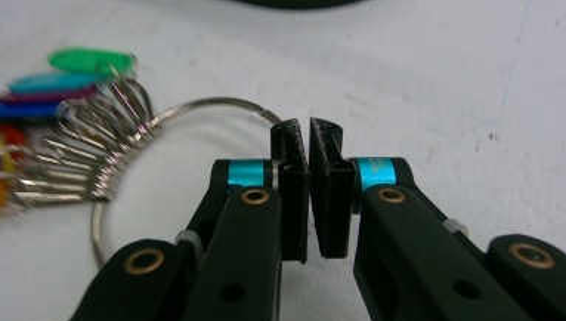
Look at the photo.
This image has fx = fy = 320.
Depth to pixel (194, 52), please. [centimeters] 17.7cm.
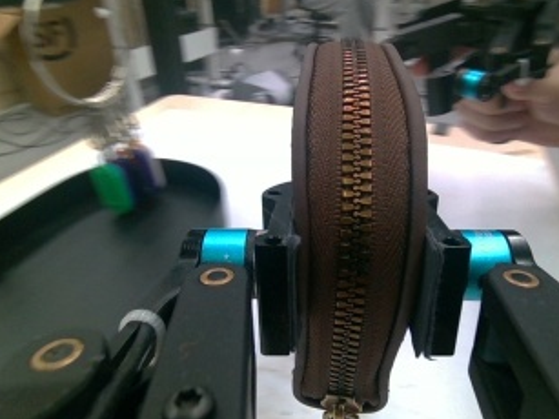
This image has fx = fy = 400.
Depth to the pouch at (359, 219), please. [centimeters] 8.0cm.
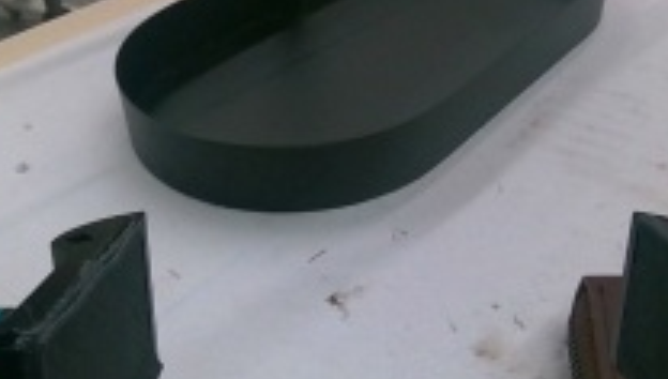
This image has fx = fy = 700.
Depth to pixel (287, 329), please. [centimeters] 22.1cm.
